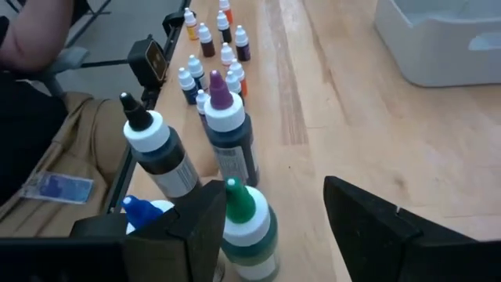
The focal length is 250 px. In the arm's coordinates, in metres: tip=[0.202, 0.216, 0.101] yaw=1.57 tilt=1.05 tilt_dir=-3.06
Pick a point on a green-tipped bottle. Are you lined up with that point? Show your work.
Green-tipped bottle: at (246, 230)
Spot straight below the gripper: (285, 258)
Offset right in the image ≈ -0.016 m
Offset up in the image ≈ -0.011 m (measured parallel to the ground, though from here the point appears above the landing spot)
Image right, in the arm's axes = (cos(yaw), sin(yaw)) = (cos(1.57), sin(1.57)) = (0.001, 1.000)
Image up, in the arm's axes = (-sin(yaw), cos(yaw)) = (-1.000, 0.001)
Move = offset right * image right + offset up * image up = -0.016 * (0.001, 1.000) + (-0.011) * (-1.000, 0.001) = (0.011, -0.016) m
Target = tip + move = (0.202, 0.216) + (0.011, -0.016) = (0.213, 0.200) m
Distance to move = sqrt(0.011^2 + (-0.016)^2) = 0.019 m
Lined up (within 0.02 m)? 0.019 < 0.02, so yes
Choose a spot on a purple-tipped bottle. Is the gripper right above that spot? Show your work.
Purple-tipped bottle: at (231, 141)
Spot straight below the gripper: (285, 258)
Offset right in the image ≈ -0.031 m
Offset up in the image ≈ 0.059 m
Image right, in the arm's axes = (cos(yaw), sin(yaw)) = (cos(1.57), sin(1.57)) = (0.001, 1.000)
Image up, in the arm's axes = (-sin(yaw), cos(yaw)) = (-1.000, 0.001)
Move = offset right * image right + offset up * image up = -0.031 * (0.001, 1.000) + 0.059 * (-1.000, 0.001) = (-0.059, -0.031) m
Target = tip + move = (0.202, 0.216) + (-0.059, -0.031) = (0.143, 0.185) m
Distance to move = sqrt((-0.059)^2 + (-0.031)^2) = 0.067 m
Lined up (within 0.02 m)? 0.067 >= 0.02, so no
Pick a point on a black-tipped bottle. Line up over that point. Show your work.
Black-tipped bottle: at (160, 153)
Spot straight below the gripper: (285, 258)
Offset right in the image ≈ -0.080 m
Offset up in the image ≈ 0.051 m
Image right, in the arm's axes = (cos(yaw), sin(yaw)) = (cos(1.57), sin(1.57)) = (0.001, 1.000)
Image up, in the arm's axes = (-sin(yaw), cos(yaw)) = (-1.000, 0.001)
Move = offset right * image right + offset up * image up = -0.080 * (0.001, 1.000) + 0.051 * (-1.000, 0.001) = (-0.051, -0.080) m
Target = tip + move = (0.202, 0.216) + (-0.051, -0.080) = (0.151, 0.136) m
Distance to move = sqrt((-0.051)^2 + (-0.080)^2) = 0.095 m
Lined up already (within 0.02 m)? 0.095 >= 0.02, so no
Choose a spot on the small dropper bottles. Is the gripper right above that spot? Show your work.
Small dropper bottles: at (207, 48)
Spot straight below the gripper: (285, 258)
Offset right in the image ≈ -0.093 m
Offset up in the image ≈ 0.294 m
Image right, in the arm's axes = (cos(yaw), sin(yaw)) = (cos(1.57), sin(1.57)) = (0.001, 1.000)
Image up, in the arm's axes = (-sin(yaw), cos(yaw)) = (-1.000, 0.001)
Move = offset right * image right + offset up * image up = -0.093 * (0.001, 1.000) + 0.294 * (-1.000, 0.001) = (-0.294, -0.093) m
Target = tip + move = (0.202, 0.216) + (-0.294, -0.093) = (-0.092, 0.123) m
Distance to move = sqrt((-0.294)^2 + (-0.093)^2) = 0.308 m
Lined up (within 0.02 m)? 0.308 >= 0.02, so no
